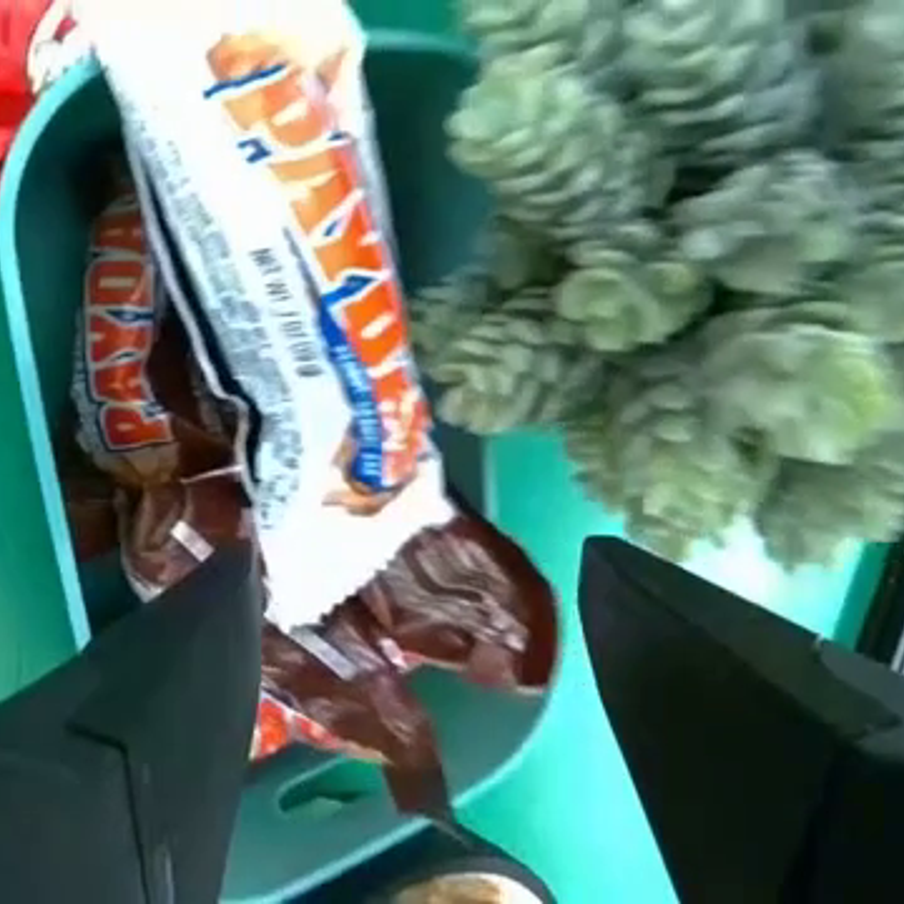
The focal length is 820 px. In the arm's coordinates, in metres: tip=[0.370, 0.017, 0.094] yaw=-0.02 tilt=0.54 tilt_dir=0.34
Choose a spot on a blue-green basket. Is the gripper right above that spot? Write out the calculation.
Blue-green basket: at (28, 377)
Where the gripper would land: (311, 529)
Error right in the picture ≈ -0.043 m
Error up in the picture ≈ 0.027 m
Picture right, in the arm's axes = (cos(yaw), sin(yaw)) = (cos(-0.02), sin(-0.02)) = (1.000, -0.020)
Picture up, in the arm's axes = (-sin(yaw), cos(yaw)) = (0.020, 1.000)
Move = error right * picture right + error up * picture up = -0.043 * (1.000, -0.020) + 0.027 * (0.020, 1.000) = (-0.042, 0.028) m
Target = tip + move = (0.370, 0.017) + (-0.042, 0.028) = (0.328, 0.045) m
Length of the move = sqrt((-0.042)^2 + 0.028^2) = 0.050 m
Lined up (within 0.02 m)? 0.050 >= 0.02, so no
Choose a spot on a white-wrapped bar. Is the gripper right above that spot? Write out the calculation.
White-wrapped bar: at (279, 277)
Where the gripper would land: (311, 529)
Error right in the picture ≈ -0.008 m
Error up in the picture ≈ 0.042 m
Picture right, in the arm's axes = (cos(yaw), sin(yaw)) = (cos(-0.02), sin(-0.02)) = (1.000, -0.020)
Picture up, in the arm's axes = (-sin(yaw), cos(yaw)) = (0.020, 1.000)
Move = error right * picture right + error up * picture up = -0.008 * (1.000, -0.020) + 0.042 * (0.020, 1.000) = (-0.007, 0.042) m
Target = tip + move = (0.370, 0.017) + (-0.007, 0.042) = (0.363, 0.059) m
Length of the move = sqrt((-0.007)^2 + 0.042^2) = 0.043 m
Lined up (within 0.02 m)? 0.043 >= 0.02, so no
